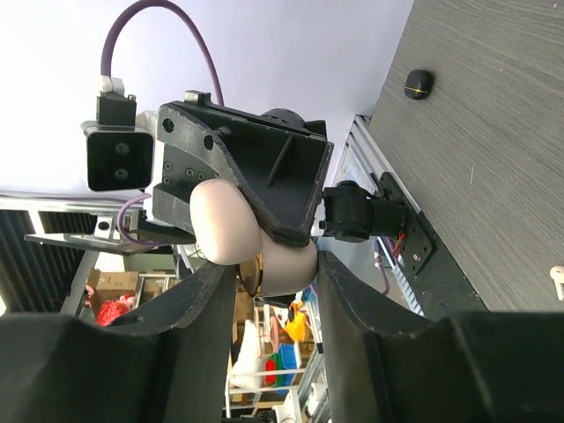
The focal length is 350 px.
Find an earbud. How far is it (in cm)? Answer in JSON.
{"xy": [226, 226], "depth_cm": 11.8}
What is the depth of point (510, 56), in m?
0.385
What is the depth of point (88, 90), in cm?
65.9
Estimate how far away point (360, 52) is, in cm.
68.8
